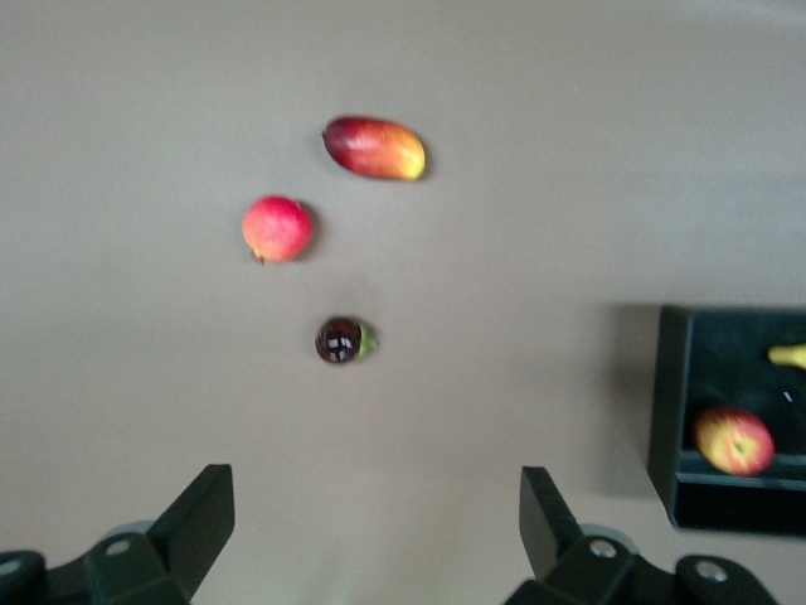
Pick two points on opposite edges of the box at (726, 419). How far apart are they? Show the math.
Physical span ≈ 24.5 cm
Opposite edges: (726, 308), (726, 531)
Span in the image = 531 - 308 = 223 px
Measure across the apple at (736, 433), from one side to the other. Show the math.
Physical span ≈ 6.9 cm
Opposite edges: (719, 469), (747, 413)
Span in the image = sqrt((747 - 719)^2 + (469 - 413)^2) = 63 px
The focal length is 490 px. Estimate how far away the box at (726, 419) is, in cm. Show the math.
Distance from the camera = focal length * physical span / span in the image = 490 * 24.5 / 223 = 53.8 cm
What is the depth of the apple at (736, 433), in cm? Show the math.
Distance from the camera = focal length * physical span / span in the image = 490 * 6.9 / 63 = 53.7 cm
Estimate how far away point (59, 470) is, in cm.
73.4
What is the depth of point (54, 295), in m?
0.691
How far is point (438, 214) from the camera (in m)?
0.603
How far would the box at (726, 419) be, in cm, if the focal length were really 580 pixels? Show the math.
Distance from the camera = focal length * physical span / span in the image = 580 * 24.5 / 223 = 63.7 cm
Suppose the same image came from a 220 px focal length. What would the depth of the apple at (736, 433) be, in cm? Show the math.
Distance from the camera = focal length * physical span / span in the image = 220 * 6.9 / 63 = 24.1 cm
